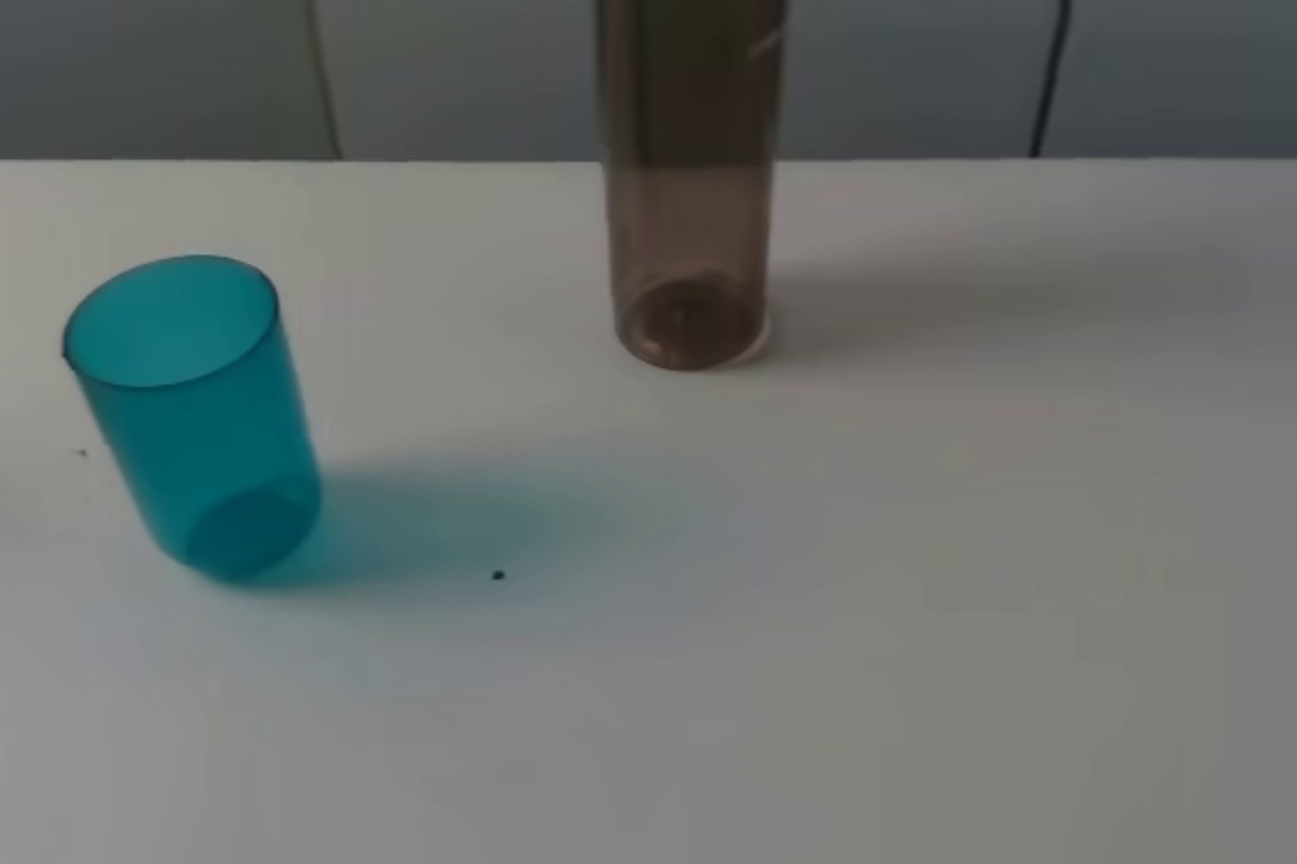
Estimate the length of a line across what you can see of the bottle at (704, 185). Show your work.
Physical span ≈ 6.2 cm
Opposite edges: (607, 185), (772, 185)
Span in pixels = 772 − 607 = 165 px
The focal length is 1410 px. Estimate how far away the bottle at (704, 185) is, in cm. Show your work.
Distance from the camera = focal length × physical span / span in pixels = 1410 × 6.2 / 165 = 53.0 cm
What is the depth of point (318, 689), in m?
0.48
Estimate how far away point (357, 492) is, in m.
0.54
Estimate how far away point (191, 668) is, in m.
0.49
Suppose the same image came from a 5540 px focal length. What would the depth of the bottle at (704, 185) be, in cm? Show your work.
Distance from the camera = focal length × physical span / span in pixels = 5540 × 6.2 / 165 = 208.2 cm
